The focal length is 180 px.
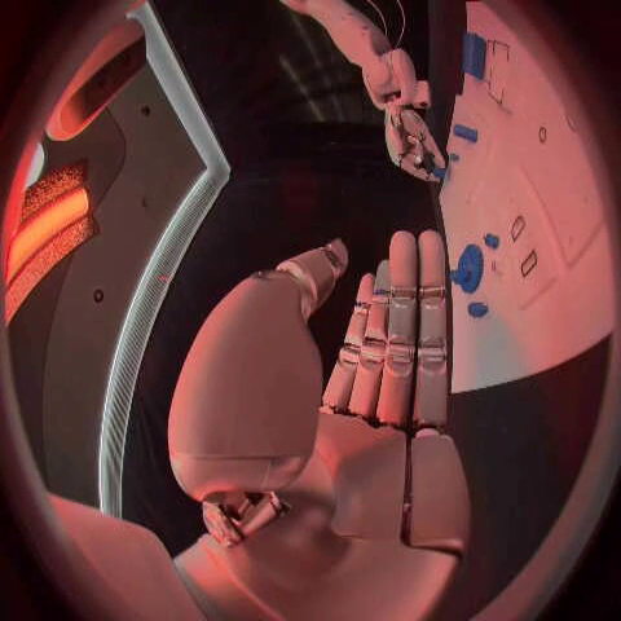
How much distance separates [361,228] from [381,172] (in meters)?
0.436

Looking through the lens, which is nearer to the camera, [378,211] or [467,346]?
[467,346]

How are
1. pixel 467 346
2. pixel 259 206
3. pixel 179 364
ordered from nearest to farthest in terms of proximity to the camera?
pixel 467 346, pixel 179 364, pixel 259 206

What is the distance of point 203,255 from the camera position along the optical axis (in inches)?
43.06

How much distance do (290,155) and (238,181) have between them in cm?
50.4

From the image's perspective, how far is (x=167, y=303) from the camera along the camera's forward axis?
1010 millimetres

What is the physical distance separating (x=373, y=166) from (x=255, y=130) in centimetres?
110.8

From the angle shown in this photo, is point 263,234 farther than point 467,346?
Yes

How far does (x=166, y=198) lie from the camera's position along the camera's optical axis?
1068 millimetres

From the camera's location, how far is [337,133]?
107.9 cm

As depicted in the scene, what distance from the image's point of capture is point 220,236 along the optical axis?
1.119 meters

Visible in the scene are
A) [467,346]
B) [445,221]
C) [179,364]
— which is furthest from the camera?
[179,364]

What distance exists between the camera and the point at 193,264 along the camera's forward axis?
42.87 inches

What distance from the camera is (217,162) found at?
141.0cm

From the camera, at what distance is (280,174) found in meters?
1.204

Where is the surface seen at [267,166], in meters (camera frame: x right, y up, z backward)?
(-0.405, 1.005, -1.305)

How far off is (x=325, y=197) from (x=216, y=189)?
115.1 centimetres

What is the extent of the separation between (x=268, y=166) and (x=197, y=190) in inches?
27.06

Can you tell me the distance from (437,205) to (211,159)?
197.2 centimetres

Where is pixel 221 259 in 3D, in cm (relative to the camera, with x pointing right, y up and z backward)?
(-59.5, 26.3, -103.0)

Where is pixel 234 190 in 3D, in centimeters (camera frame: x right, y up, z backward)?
(-68.7, 83.3, -130.6)

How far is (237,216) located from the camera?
3.774 ft
